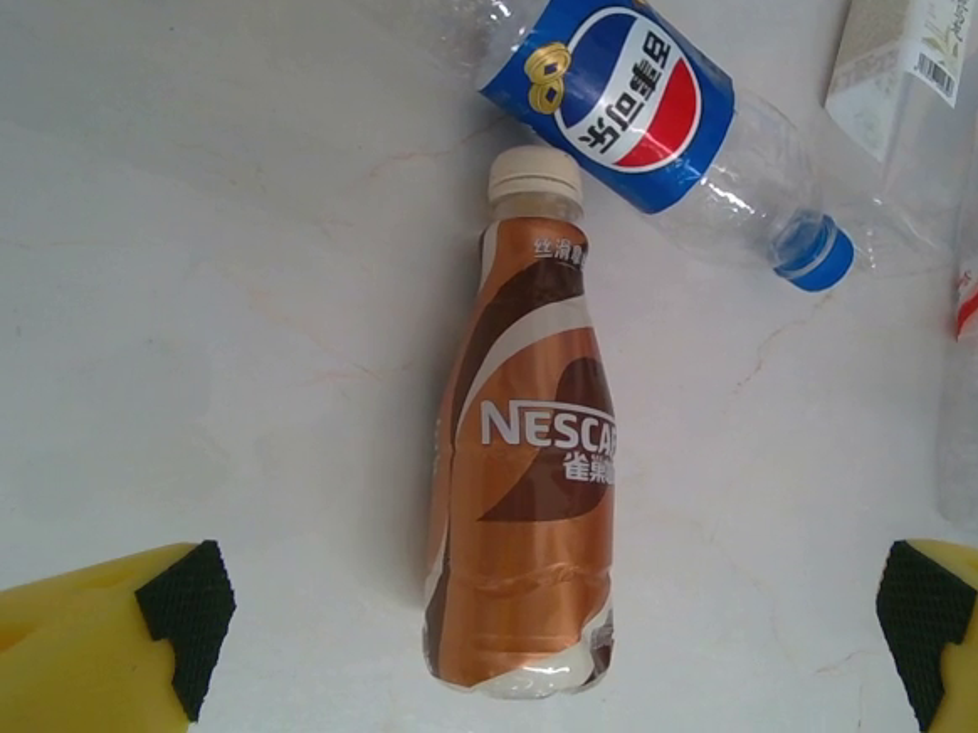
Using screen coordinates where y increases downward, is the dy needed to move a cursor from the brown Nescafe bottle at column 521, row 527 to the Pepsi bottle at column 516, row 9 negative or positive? Negative
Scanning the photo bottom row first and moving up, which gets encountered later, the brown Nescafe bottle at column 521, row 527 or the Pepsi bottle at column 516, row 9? The Pepsi bottle
